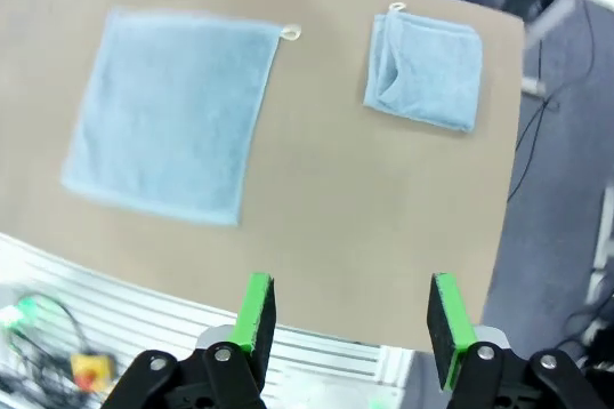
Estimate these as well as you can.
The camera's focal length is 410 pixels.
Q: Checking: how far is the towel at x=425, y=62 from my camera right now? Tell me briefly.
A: The z-distance from the camera to the towel at x=425, y=62 is 0.627 m.
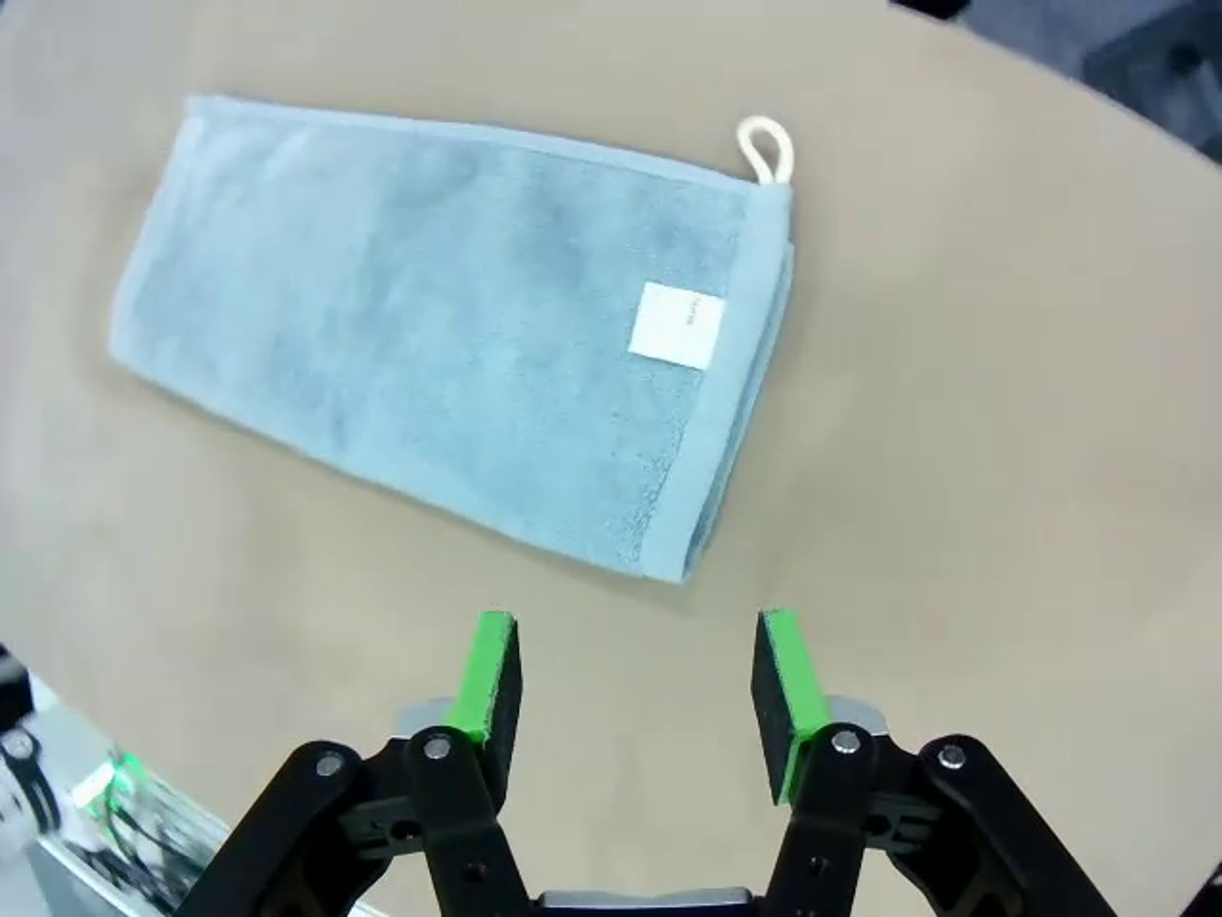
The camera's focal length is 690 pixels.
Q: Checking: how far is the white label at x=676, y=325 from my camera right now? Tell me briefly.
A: The z-distance from the camera to the white label at x=676, y=325 is 0.292 m.
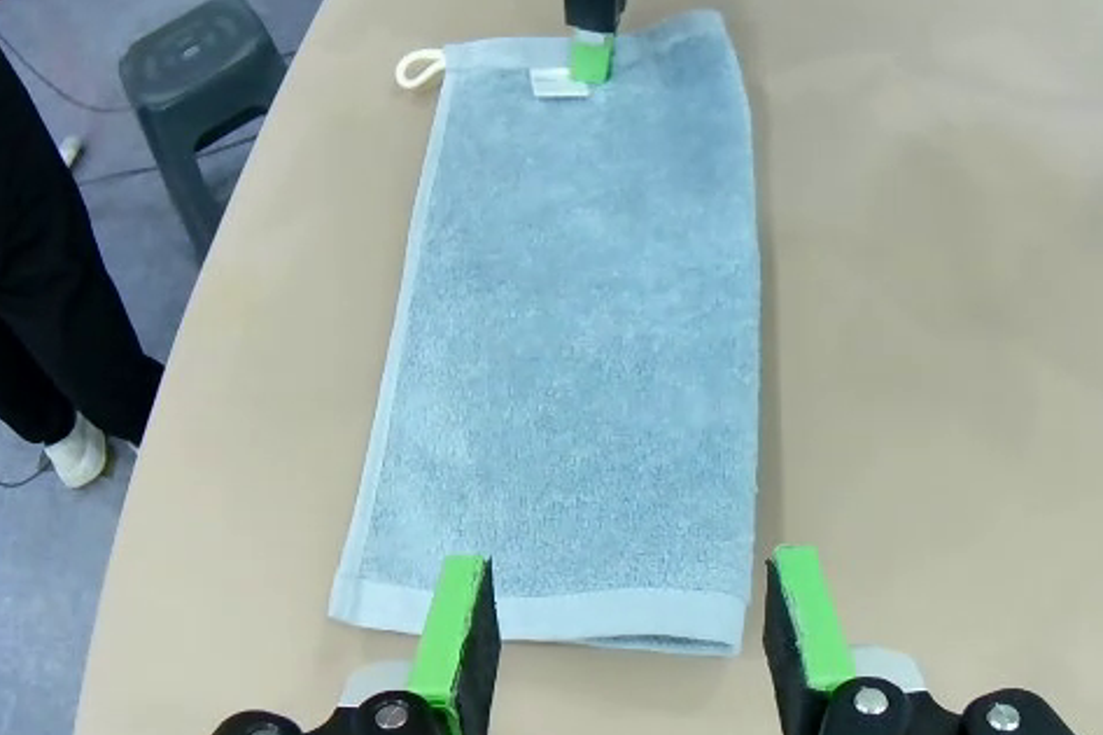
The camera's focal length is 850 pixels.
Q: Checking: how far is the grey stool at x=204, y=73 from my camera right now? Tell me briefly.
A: The z-distance from the camera to the grey stool at x=204, y=73 is 1.216 m.
